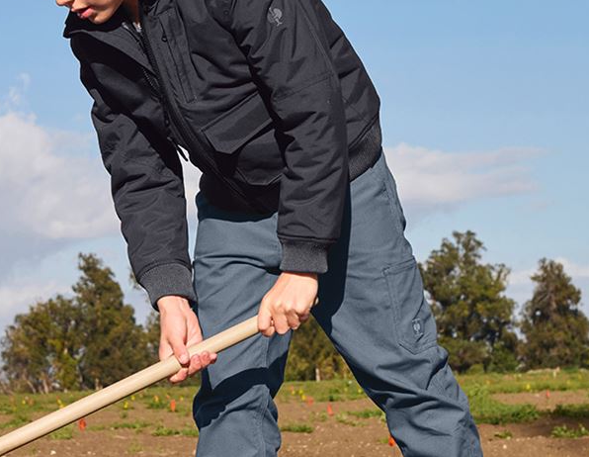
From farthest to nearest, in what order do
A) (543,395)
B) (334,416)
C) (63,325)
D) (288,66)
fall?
(63,325), (543,395), (334,416), (288,66)

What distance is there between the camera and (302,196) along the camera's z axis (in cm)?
357

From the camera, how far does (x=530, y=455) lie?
8.76 meters

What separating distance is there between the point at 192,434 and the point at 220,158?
7.62 metres

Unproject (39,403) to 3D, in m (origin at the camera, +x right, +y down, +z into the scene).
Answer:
(-3.68, 2.51, 16.65)

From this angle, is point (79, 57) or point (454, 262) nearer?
point (79, 57)

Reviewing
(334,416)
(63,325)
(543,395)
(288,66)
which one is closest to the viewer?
(288,66)

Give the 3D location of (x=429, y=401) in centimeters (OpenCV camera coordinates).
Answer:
(44, 56, 384)

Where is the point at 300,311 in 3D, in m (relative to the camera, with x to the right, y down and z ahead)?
(0.02, 0.26, 3.64)

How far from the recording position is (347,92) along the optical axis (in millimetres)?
3819

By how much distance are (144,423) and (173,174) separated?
826 cm

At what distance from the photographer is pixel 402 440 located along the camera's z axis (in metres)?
3.92

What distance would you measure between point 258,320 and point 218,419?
480mm

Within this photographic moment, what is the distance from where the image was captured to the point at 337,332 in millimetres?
3880

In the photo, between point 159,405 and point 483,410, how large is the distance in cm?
487

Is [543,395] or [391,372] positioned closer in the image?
[391,372]

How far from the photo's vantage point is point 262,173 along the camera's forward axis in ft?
12.3

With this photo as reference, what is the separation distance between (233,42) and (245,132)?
285 millimetres

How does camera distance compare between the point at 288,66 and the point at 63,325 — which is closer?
the point at 288,66

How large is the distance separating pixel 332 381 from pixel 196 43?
15.9 m

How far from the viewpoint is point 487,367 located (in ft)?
154

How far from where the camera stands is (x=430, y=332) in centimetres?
390

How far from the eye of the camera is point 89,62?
13.0ft
